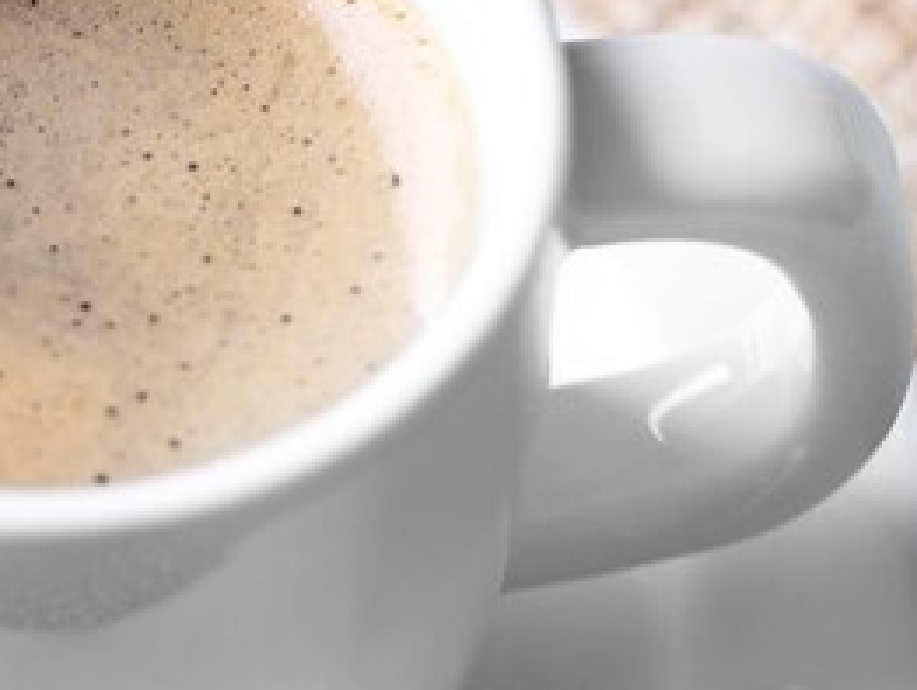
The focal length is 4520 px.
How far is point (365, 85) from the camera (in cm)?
29.5
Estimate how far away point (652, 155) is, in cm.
27.3
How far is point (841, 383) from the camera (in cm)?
28.9
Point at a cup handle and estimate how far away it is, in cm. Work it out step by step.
Pixel: (764, 366)
Opposite edges: (666, 555), (778, 50)
Span in the image = √((778 − 666)² + (555 − 50)²) = 517 px
Real span ≈ 3.2 cm
Distance = focal length × real span / span in the image = 4520 × 3.2 / 517 = 28.0 cm
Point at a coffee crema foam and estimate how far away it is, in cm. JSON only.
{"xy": [50, 183], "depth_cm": 29.1}
